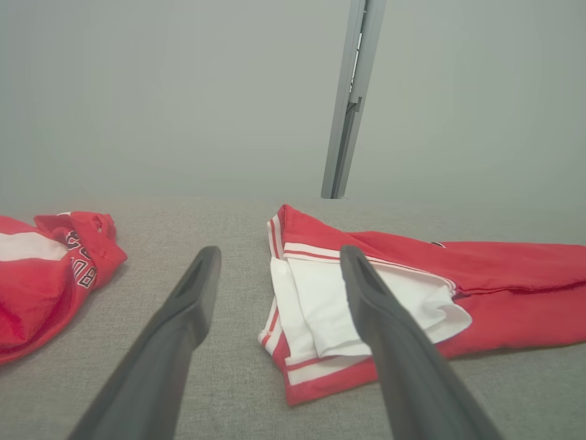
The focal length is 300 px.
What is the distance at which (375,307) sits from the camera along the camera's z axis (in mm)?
78

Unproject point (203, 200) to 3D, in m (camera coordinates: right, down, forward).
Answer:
(-0.133, -0.028, 0.447)

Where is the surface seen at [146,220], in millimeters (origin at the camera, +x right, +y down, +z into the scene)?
(-182, 2, 369)

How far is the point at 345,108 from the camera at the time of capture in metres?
0.729

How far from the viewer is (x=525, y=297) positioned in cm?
28.4

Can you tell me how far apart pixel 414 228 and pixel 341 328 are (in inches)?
9.84

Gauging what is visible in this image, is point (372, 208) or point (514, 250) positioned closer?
point (514, 250)

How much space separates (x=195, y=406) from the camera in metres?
0.178

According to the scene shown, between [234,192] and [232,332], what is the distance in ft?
1.943

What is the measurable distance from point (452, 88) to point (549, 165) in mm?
403

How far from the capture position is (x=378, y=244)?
309 mm

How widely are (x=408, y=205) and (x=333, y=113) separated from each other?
13.11 inches

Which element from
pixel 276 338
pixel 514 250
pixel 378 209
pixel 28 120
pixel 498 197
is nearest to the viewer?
pixel 276 338

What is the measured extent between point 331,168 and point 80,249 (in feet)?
2.082

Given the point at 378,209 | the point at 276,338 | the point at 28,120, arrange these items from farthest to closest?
the point at 28,120
the point at 378,209
the point at 276,338

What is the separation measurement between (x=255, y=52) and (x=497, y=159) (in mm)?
695

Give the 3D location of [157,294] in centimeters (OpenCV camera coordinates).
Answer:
(-11.7, 6.5, 25.2)

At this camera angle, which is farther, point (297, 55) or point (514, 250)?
point (297, 55)

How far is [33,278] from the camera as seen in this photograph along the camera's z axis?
221 mm

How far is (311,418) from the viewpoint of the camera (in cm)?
18.0

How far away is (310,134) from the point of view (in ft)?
2.441

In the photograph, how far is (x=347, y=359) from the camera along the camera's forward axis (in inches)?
7.96
